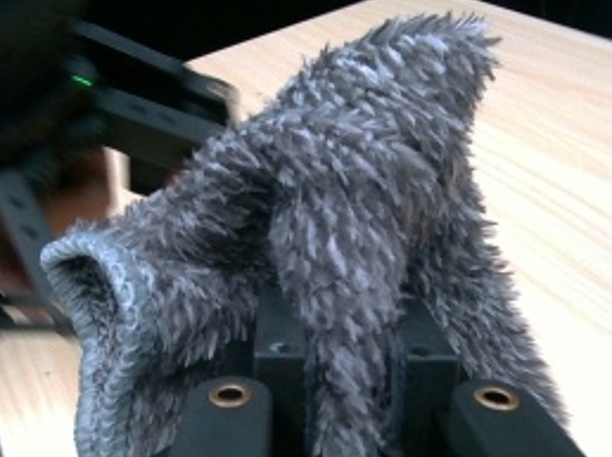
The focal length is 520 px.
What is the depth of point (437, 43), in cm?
8.6
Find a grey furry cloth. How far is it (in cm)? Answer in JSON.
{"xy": [321, 202], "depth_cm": 8.1}
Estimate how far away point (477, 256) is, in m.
0.096
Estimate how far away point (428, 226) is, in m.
0.090
